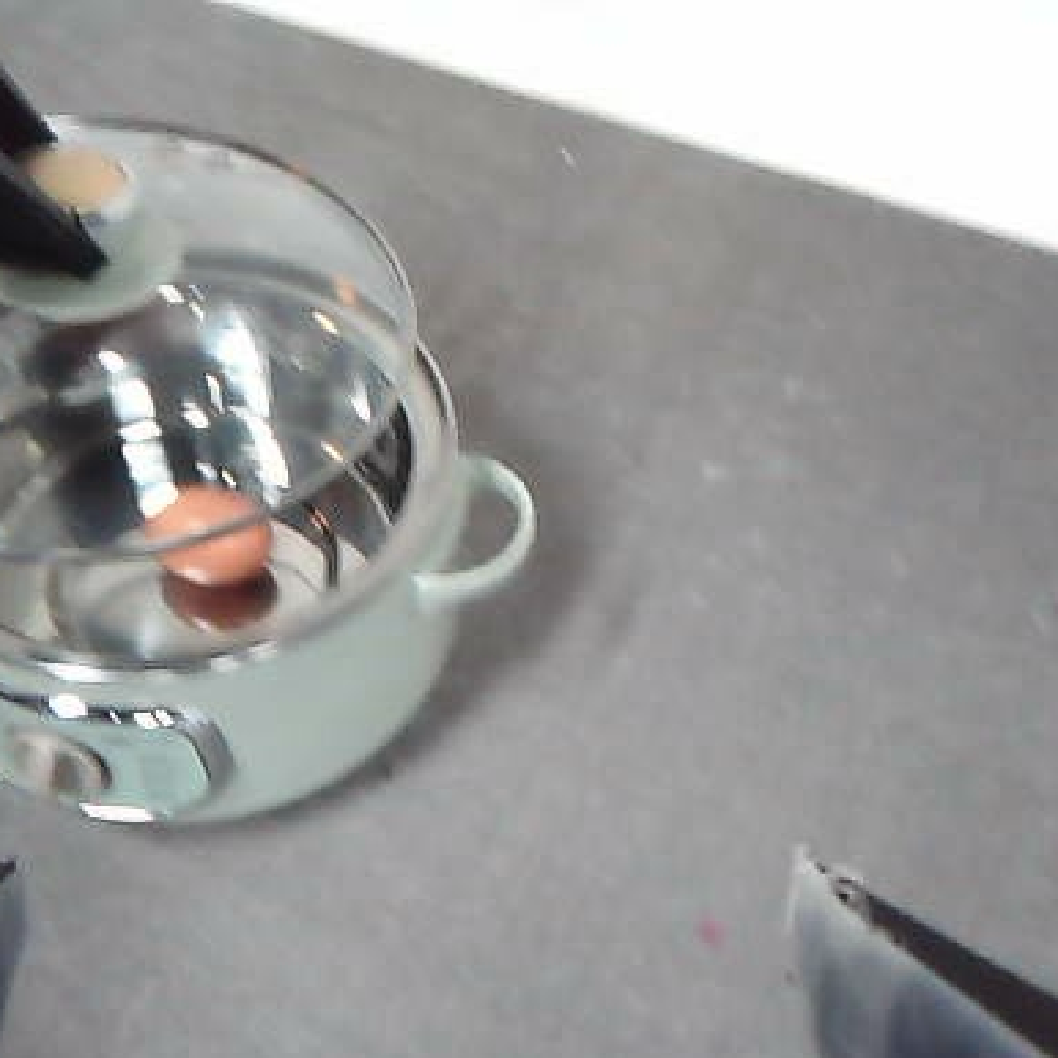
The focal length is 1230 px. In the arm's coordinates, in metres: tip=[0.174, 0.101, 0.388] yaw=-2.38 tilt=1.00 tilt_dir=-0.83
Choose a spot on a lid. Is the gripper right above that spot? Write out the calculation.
Lid: at (80, 302)
Spot straight below the gripper: below the image
Error right in the image ≈ -0.136 m
Error up in the image ≈ 0.359 m
Image right, in the arm's axes = (cos(yaw), sin(yaw)) = (cos(-2.38), sin(-2.38)) = (-0.724, -0.690)
Image up, in the arm's axes = (-sin(yaw), cos(yaw)) = (0.690, -0.724)
Move = error right × image right + error up × image up = -0.136 × (-0.724, -0.690) + 0.359 × (0.690, -0.724) = (0.346, -0.166) m
Target = tip + move = (0.174, 0.101) + (0.346, -0.166) = (0.520, -0.065) m
Distance to move = √(0.346² + (-0.166)²) = 0.384 m
Lined up (within 0.02 m)? 0.384 ≥ 0.02, so no
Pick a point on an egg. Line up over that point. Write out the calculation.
Egg: at (206, 538)
Spot straight below the gripper: below the image
Error right in the image ≈ -0.079 m
Error up in the image ≈ 0.270 m
Image right, in the arm's axes = (cos(yaw), sin(yaw)) = (cos(-2.38), sin(-2.38)) = (-0.724, -0.690)
Image up, in the arm's axes = (-sin(yaw), cos(yaw)) = (0.690, -0.724)
Move = error right × image right + error up × image up = -0.079 × (-0.724, -0.690) + 0.270 × (0.690, -0.724) = (0.243, -0.141) m
Target = tip + move = (0.174, 0.101) + (0.243, -0.141) = (0.417, -0.040) m
Distance to move = √(0.243² + (-0.141)²) = 0.281 m
Lined up before moving (within 0.02 m)? 0.281 ≥ 0.02, so no
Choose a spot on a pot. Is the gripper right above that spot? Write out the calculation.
Pot: at (217, 689)
Spot straight below the gripper: below the image
Error right in the image ≈ -0.067 m
Error up in the image ≈ 0.194 m
Image right, in the arm's axes = (cos(yaw), sin(yaw)) = (cos(-2.38), sin(-2.38)) = (-0.724, -0.690)
Image up, in the arm's axes = (-sin(yaw), cos(yaw)) = (0.690, -0.724)
Move = error right × image right + error up × image up = -0.067 × (-0.724, -0.690) + 0.194 × (0.690, -0.724) = (0.182, -0.094) m
Target = tip + move = (0.174, 0.101) + (0.182, -0.094) = (0.356, 0.007) m
Distance to move = √(0.182² + (-0.094)²) = 0.205 m
Lined up (within 0.02 m)? 0.205 ≥ 0.02, so no
